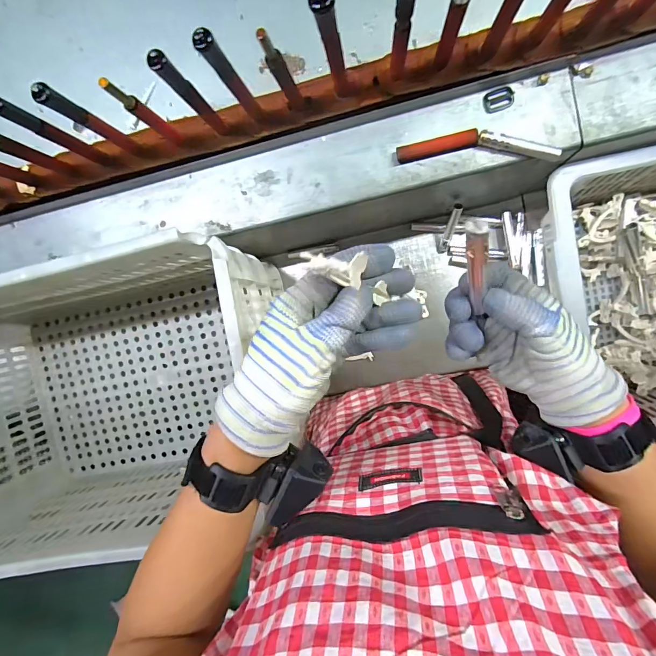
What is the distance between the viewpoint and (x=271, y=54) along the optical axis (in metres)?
0.343

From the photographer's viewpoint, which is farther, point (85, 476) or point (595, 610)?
point (85, 476)

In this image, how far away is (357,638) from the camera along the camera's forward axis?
197 mm

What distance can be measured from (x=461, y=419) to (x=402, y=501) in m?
0.148

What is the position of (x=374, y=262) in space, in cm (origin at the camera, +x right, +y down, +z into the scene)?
(3.2, -4.5, 25.5)

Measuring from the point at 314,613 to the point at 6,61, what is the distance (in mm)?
725

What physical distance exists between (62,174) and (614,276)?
802mm

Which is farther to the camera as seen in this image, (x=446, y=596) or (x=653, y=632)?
(x=446, y=596)

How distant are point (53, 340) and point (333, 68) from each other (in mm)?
687

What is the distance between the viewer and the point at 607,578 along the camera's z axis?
214 mm

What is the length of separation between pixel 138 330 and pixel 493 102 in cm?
65.8

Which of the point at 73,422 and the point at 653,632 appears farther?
the point at 73,422

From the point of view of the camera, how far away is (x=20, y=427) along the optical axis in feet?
2.186

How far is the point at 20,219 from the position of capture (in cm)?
51.3

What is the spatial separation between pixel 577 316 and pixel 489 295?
282 mm

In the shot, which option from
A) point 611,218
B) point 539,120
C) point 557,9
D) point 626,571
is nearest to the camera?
point 626,571

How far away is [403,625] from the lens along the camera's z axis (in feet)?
0.658

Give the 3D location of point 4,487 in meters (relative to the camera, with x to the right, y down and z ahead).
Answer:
(-0.539, 0.266, 0.621)

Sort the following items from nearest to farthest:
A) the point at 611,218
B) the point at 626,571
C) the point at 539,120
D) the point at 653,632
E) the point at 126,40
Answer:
the point at 653,632 → the point at 626,571 → the point at 539,120 → the point at 126,40 → the point at 611,218

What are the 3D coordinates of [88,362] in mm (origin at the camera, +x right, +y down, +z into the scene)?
(-455, 66, 708)

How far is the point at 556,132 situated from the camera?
0.428 meters

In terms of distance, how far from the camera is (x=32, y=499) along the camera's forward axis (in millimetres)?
654

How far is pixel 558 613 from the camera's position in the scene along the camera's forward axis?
0.637 ft
